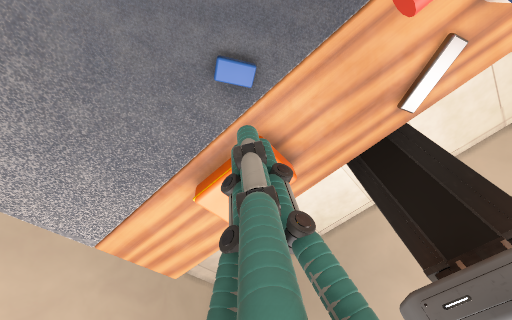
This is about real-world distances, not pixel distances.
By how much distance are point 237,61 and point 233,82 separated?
0.031 metres

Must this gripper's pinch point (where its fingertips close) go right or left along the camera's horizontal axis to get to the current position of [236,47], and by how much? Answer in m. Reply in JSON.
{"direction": "left", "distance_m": 0.025}

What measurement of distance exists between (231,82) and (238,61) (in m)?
0.032

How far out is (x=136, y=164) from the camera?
0.446 m

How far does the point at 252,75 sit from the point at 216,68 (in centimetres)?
5.4

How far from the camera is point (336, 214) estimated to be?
69.11 inches

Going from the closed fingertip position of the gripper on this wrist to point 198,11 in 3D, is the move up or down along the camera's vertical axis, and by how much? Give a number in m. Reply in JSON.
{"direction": "up", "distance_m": 0.193}

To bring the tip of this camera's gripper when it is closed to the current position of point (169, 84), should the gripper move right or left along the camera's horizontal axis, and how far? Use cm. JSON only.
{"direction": "left", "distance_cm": 13.1}

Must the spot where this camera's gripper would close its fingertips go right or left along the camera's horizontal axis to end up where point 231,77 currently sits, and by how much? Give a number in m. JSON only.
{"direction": "left", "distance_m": 0.033}

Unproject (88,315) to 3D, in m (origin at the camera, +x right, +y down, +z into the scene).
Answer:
(-0.918, 0.852, 1.300)

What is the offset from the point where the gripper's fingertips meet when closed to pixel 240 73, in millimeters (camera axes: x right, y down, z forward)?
(-19, -123, 179)

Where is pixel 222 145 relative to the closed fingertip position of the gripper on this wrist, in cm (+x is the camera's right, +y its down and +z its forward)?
(-5.9, -2.0, 26.8)

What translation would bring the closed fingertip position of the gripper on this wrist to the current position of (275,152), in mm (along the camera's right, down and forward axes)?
(39, -7, 258)

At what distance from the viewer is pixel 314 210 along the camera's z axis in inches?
66.97

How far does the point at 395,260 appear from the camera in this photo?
56.63 inches

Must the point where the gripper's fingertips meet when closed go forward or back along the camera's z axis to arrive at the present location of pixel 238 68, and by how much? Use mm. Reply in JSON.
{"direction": "forward", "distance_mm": 175}

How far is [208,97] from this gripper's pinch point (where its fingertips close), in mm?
245

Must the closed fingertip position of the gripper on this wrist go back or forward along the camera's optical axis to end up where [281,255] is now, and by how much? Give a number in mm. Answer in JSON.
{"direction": "back", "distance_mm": 112}

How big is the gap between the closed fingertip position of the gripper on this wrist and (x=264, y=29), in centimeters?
24.6

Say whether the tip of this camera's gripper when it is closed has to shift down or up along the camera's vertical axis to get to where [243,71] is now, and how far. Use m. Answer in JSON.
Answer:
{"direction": "up", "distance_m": 0.125}
